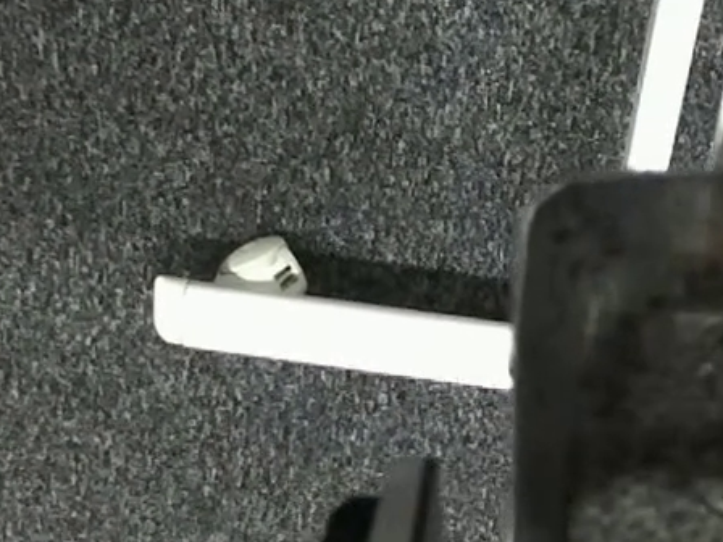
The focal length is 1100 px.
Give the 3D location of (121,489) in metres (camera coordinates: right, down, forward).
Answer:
(-0.241, 0.226, 1.162)

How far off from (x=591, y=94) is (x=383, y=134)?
0.18m

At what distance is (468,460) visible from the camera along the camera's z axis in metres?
1.09

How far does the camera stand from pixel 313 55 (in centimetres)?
95.9

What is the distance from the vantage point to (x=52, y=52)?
3.258 feet

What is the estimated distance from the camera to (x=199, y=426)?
1122 millimetres

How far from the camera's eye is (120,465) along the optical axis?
1152 millimetres

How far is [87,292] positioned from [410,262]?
1.001 feet

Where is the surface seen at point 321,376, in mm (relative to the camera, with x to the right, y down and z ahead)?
(-36, 103, 1079)

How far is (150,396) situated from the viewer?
1.11 metres

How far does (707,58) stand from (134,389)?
62.2 centimetres

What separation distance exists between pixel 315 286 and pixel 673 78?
1.340 feet

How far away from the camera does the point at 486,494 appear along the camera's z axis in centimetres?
110.6

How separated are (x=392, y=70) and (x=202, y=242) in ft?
0.79

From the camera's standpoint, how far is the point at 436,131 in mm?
967

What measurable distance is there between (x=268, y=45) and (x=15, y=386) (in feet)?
1.42

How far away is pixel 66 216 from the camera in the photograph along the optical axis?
1.05m

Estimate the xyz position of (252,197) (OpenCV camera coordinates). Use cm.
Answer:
(-9.3, -6.4, 101.7)
